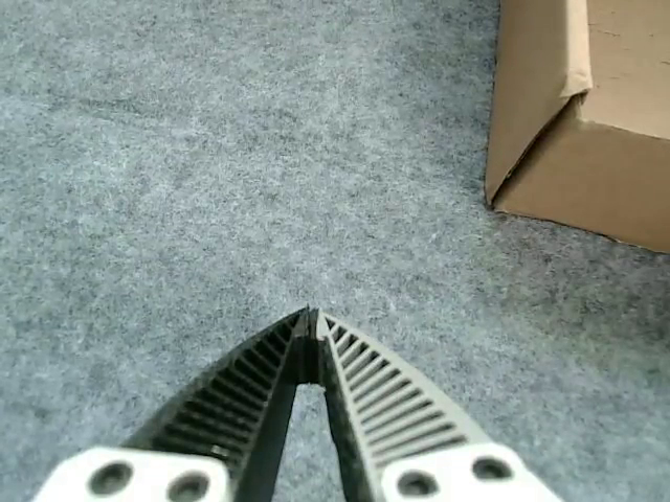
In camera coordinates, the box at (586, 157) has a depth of 13.7 cm.
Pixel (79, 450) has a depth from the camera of 14.1 cm.
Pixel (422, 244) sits 17.2 cm from the camera.
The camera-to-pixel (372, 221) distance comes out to 17.4 cm.
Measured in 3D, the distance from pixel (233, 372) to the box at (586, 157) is 11.4 cm.
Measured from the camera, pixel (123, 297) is 15.9 cm away.
